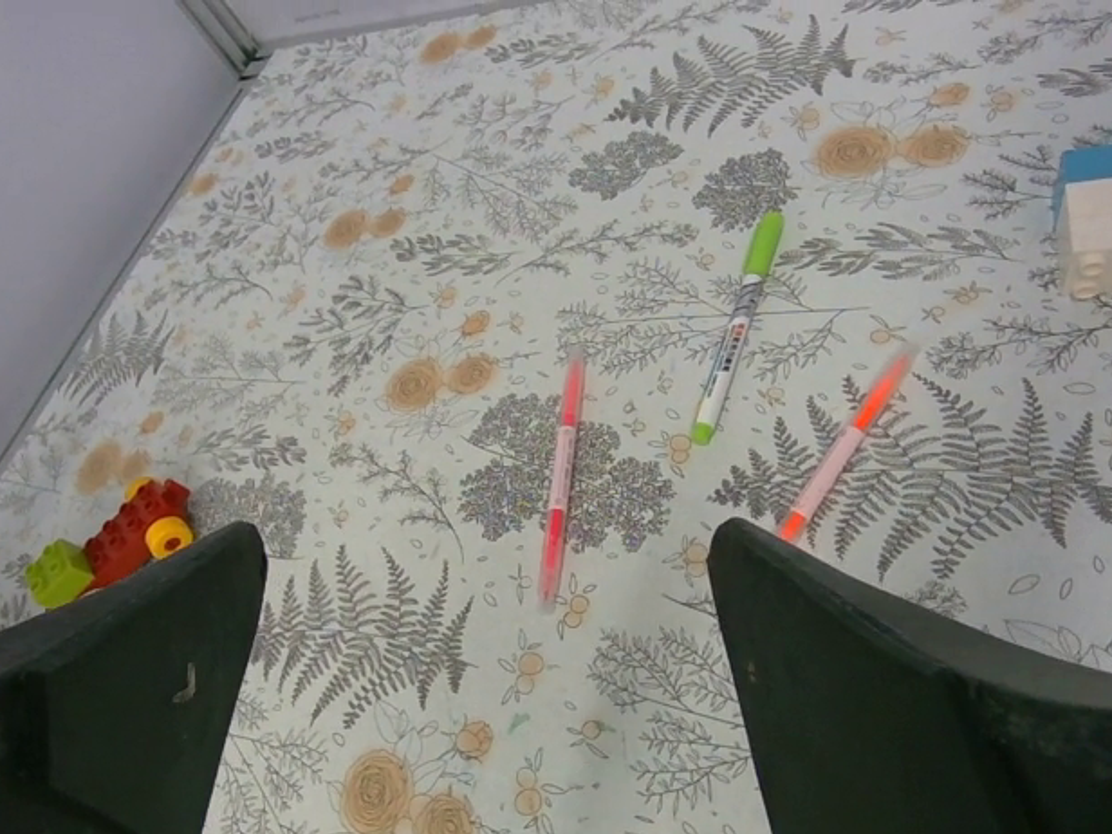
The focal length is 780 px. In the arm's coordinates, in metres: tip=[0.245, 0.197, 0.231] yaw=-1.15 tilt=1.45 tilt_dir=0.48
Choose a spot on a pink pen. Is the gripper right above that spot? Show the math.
Pink pen: at (553, 551)
Where the gripper would land: (726, 749)
Error right in the image ≈ -0.070 m
Error up in the image ≈ 0.099 m
Image right, in the arm's axes = (cos(yaw), sin(yaw)) = (cos(-1.15), sin(-1.15)) = (0.408, -0.913)
Image up, in the arm's axes = (-sin(yaw), cos(yaw)) = (0.913, 0.408)
Move = error right × image right + error up × image up = -0.070 × (0.408, -0.913) + 0.099 × (0.913, 0.408) = (0.062, 0.104) m
New position = tip + move = (0.245, 0.197) + (0.062, 0.104) = (0.307, 0.301) m
Length of the move = √(0.062² + 0.104²) = 0.121 m
Lined up (within 0.02 m)? 0.121 ≥ 0.02, so no
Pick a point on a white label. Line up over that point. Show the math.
White label: at (564, 432)
Where the gripper would land: (726, 749)
Error right in the image ≈ -0.059 m
Error up in the image ≈ 0.164 m
Image right, in the arm's axes = (cos(yaw), sin(yaw)) = (cos(-1.15), sin(-1.15)) = (0.408, -0.913)
Image up, in the arm's axes = (-sin(yaw), cos(yaw)) = (0.913, 0.408)
Move = error right × image right + error up × image up = -0.059 × (0.408, -0.913) + 0.164 × (0.913, 0.408) = (0.126, 0.121) m
New position = tip + move = (0.245, 0.197) + (0.126, 0.121) = (0.371, 0.318) m
Length of the move = √(0.126² + 0.121²) = 0.175 m
Lined up already (within 0.02 m)? 0.175 ≥ 0.02, so no
